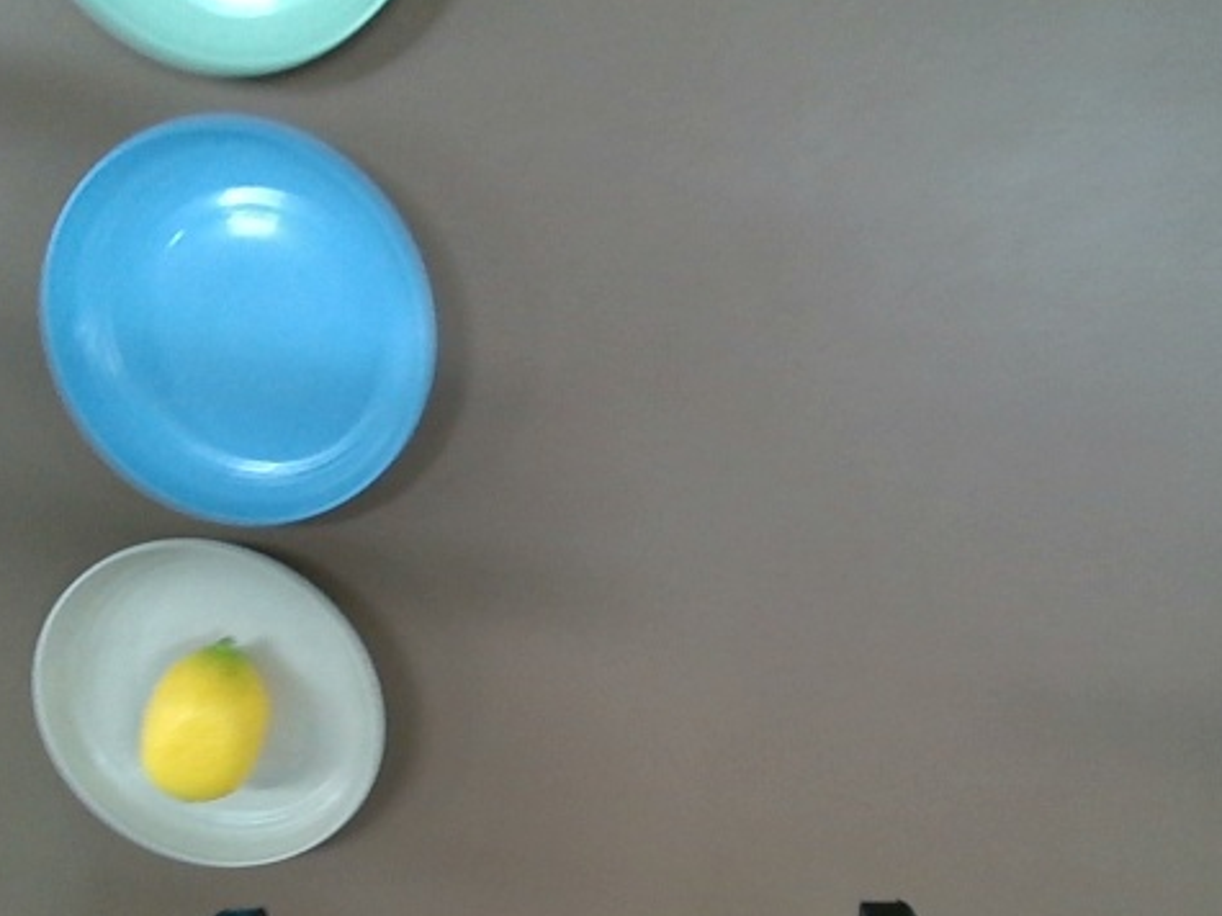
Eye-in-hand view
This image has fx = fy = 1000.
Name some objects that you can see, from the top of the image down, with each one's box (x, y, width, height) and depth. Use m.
1. blue plate: [41, 116, 394, 409]; 0.507 m
2. white plate: [33, 538, 353, 329]; 0.561 m
3. yellow lemon: [139, 638, 131, 162]; 0.514 m

